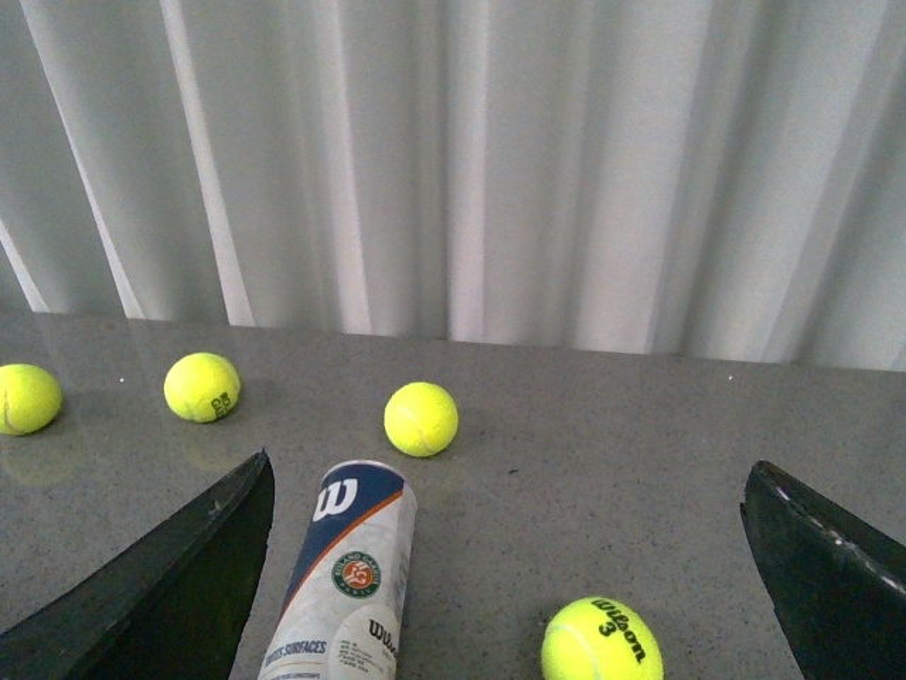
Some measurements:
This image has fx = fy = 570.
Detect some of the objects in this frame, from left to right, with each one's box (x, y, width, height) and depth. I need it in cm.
- yellow tennis ball: [0, 364, 62, 72]; 54.1 cm
- yellow tennis ball: [164, 353, 77, 69]; 55.3 cm
- tennis ball can: [259, 460, 157, 220]; 32.0 cm
- yellow tennis ball: [384, 382, 75, 76]; 50.6 cm
- yellow tennis ball: [541, 596, 123, 84]; 31.5 cm

